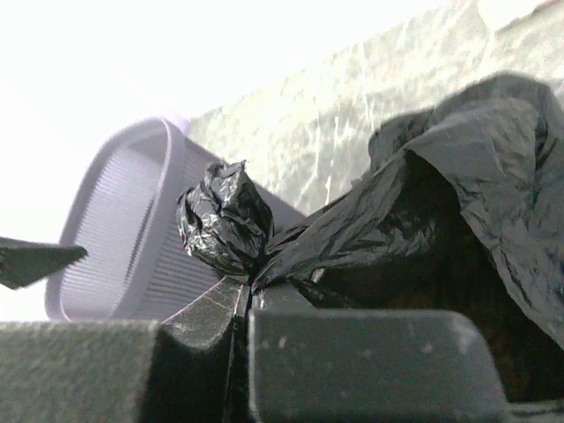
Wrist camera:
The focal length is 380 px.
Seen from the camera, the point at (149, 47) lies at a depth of 0.826m.
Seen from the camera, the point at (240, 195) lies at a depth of 0.121m.
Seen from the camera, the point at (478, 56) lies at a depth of 0.521m.
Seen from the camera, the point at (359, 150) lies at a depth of 0.607m.
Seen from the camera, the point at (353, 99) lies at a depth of 0.653m.
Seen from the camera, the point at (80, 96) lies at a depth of 0.867m.
